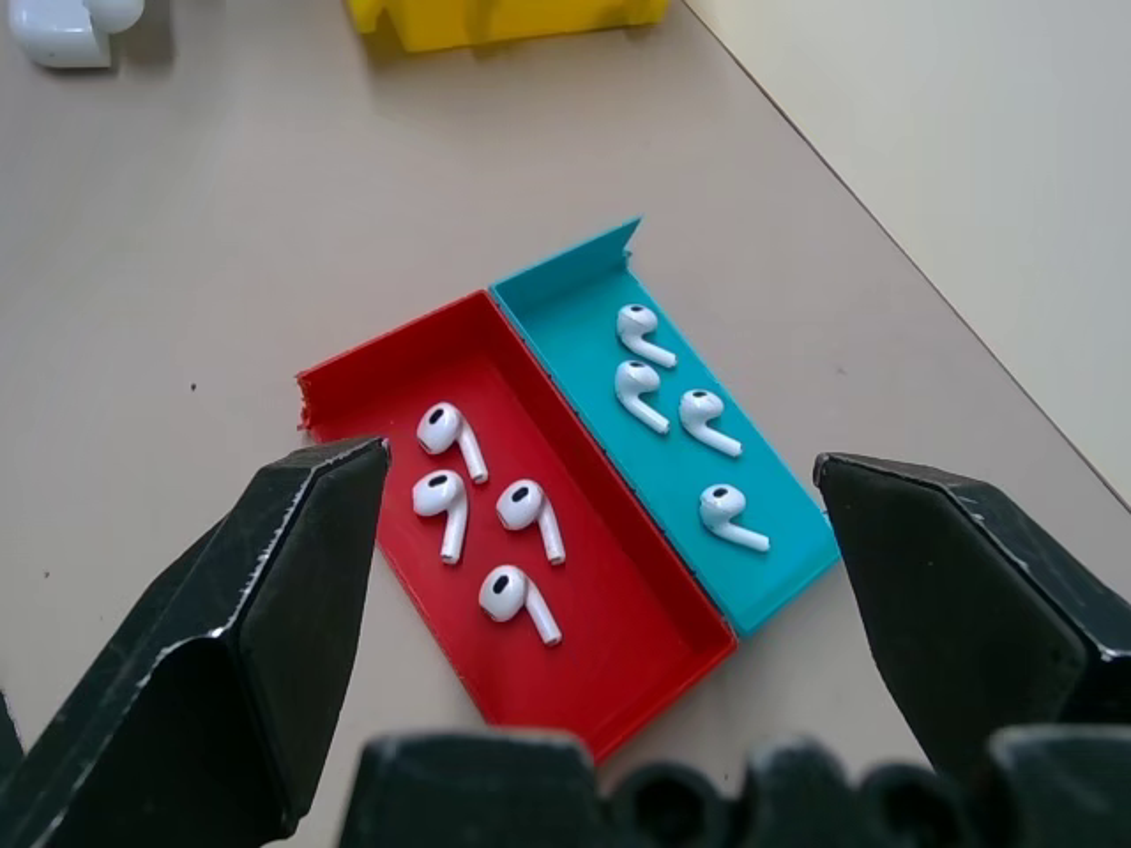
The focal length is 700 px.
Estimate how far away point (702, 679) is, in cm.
22.5
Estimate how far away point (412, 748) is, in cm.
4.7
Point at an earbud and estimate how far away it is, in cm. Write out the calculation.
Position in the image: (508, 590)
Opposite edges: (488, 575), (555, 642)
Size in the image = sqrt((555 - 488)**2 + (642 - 575)**2) = 95 px
Actual size ~ 2.9 cm
Distance from the camera = focal length * actual size / size in the image = 700 * 2.9 / 95 = 21.4 cm
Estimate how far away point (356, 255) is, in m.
0.271
